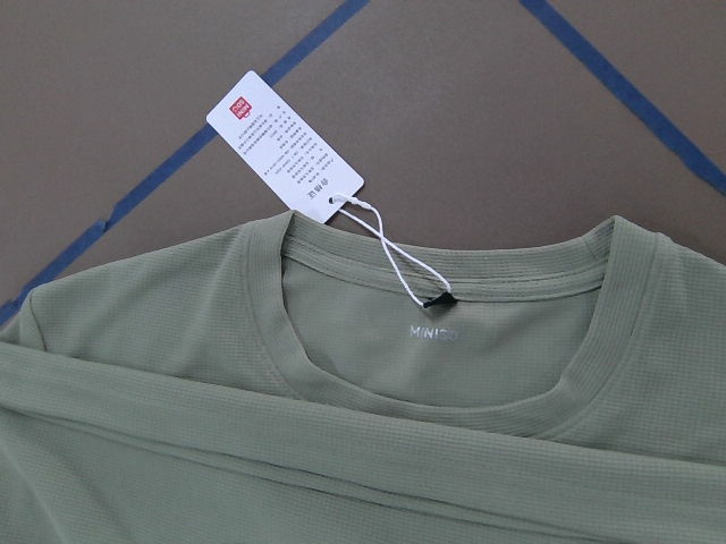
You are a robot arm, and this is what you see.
Looking at this photo, is the spot at 599,337 farther from the camera than the spot at 20,204? -> no
How long would a straight line from the spot at 321,204 to the spot at 558,129 be in centimeters? -> 12.9 cm
Camera distance of the spot at 250,375 in centimeters? -> 28.2 cm
